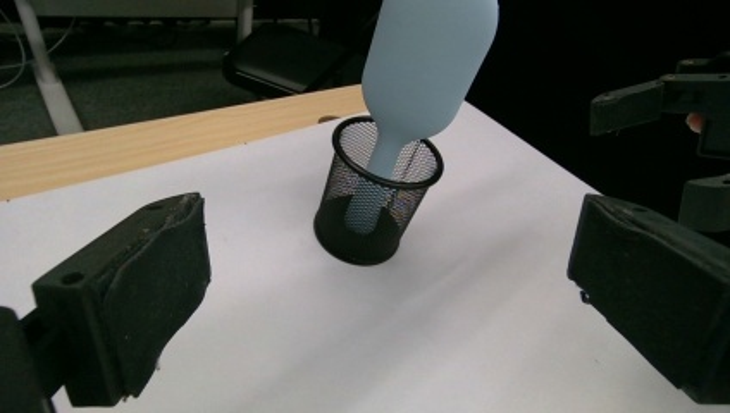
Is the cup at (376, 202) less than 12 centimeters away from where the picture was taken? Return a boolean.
false
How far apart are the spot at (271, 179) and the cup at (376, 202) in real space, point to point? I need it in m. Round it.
0.14 meters
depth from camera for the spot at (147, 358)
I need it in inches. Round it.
3 inches
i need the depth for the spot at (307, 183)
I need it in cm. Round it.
39 centimeters
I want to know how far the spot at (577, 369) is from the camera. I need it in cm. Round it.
31 centimeters
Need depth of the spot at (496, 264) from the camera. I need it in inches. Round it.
15 inches
